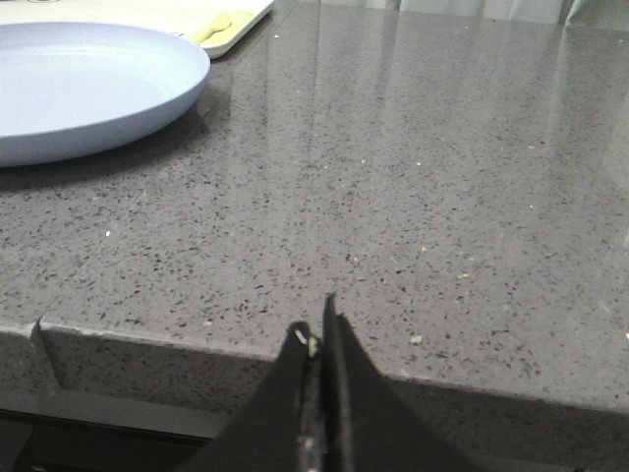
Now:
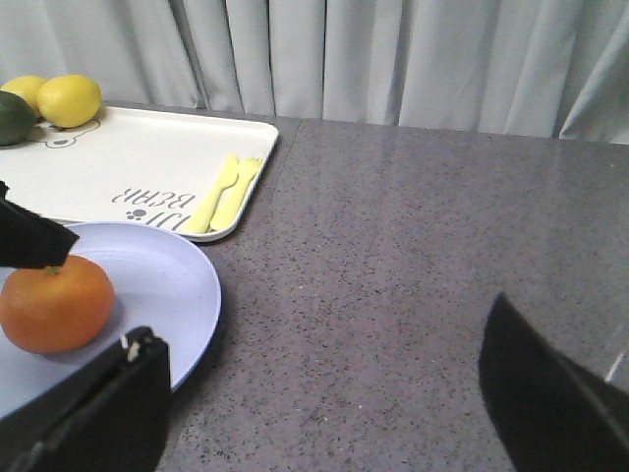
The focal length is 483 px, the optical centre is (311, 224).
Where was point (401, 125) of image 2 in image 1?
[403, 9]
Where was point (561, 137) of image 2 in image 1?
[568, 23]
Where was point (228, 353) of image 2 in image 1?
[217, 125]
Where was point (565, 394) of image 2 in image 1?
on the gripper
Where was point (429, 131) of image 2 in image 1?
[432, 14]
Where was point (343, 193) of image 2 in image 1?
[343, 43]
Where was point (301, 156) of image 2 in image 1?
[298, 21]
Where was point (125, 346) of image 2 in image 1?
on the gripper
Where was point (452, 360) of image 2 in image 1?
[463, 140]
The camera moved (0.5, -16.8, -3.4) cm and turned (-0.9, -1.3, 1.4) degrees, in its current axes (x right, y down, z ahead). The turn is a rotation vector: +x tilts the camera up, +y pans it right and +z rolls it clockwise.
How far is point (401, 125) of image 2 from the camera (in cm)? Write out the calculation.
In image 1: (403, 9)
Lens distortion: small
With the camera's turn undone = (403, 9) rotated by (0.9, 1.3, -1.4) degrees = (410, -3)
Parallax in y = -3 - 125 = -128 px
Pixels from centre = -3 - 224 = -227 px
Depth = (focal length * move down - pixels from centre * move ahead) / parallax = (483 * (-16.8) - (-227) * (-3.4)) / (-128) = (-8114.4 - 771.8) / (-128) = -8886.2 / (-128) = 69.4 cm
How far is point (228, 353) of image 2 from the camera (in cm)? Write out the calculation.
In image 1: (217, 125)
Lens distortion: small
With the camera's turn undone = (217, 125) rotated by (0.9, 1.3, -1.4) degrees = (226, 120)
Parallax in y = 120 - 353 = -233 px
Pixels from centre = 120 - 224 = -104 px
Depth = (focal length * move down - pixels from centre * move ahead) / parallax = (483 * (-16.8) - (-104) * (-3.4)) / (-233) = (-8114.4 - 353.6) / (-233) = -8468 / (-233) = 36.3 cm
